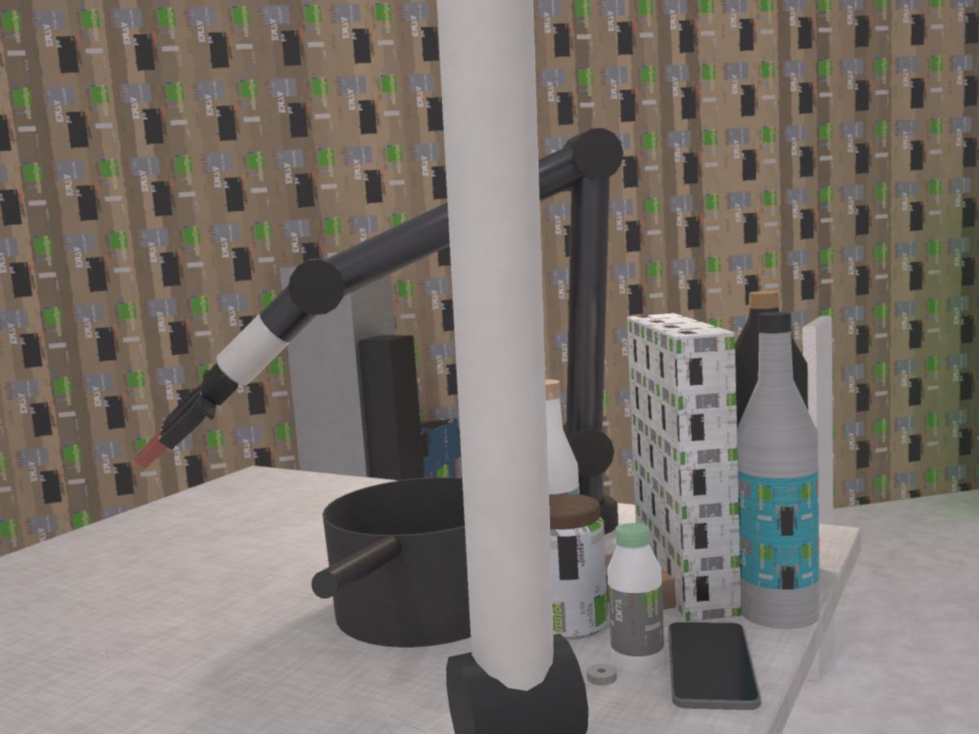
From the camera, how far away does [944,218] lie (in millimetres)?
3621

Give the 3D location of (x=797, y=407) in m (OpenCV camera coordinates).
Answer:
(0.290, 0.038, 0.854)

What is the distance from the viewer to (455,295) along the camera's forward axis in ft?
1.651

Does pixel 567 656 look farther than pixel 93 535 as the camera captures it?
No

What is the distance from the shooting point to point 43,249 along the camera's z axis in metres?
2.997

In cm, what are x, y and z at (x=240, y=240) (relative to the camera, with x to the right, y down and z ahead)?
(-85.6, -43.3, 311.3)

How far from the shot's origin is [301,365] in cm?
300.9

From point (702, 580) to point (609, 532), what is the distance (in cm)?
27.7

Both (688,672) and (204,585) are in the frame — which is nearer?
(688,672)

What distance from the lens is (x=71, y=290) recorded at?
3031 millimetres

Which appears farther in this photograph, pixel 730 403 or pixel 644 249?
pixel 644 249

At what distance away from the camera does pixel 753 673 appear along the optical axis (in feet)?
2.551

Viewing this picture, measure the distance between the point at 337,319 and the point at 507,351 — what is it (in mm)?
2461

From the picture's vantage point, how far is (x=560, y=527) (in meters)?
0.860

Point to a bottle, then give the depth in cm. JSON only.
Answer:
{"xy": [635, 602], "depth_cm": 79.8}

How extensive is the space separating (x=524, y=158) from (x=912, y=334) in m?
3.611

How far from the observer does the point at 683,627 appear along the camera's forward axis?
0.871 m

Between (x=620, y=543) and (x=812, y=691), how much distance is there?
5.948 ft

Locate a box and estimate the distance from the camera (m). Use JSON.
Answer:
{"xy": [687, 457], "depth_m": 0.876}
